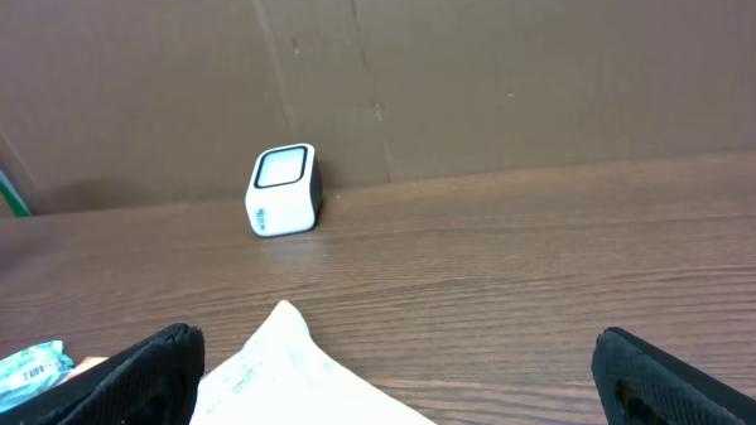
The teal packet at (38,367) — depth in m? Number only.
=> 0.361
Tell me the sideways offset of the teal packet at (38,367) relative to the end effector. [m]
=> 0.323 left
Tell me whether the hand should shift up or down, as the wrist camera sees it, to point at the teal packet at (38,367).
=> down
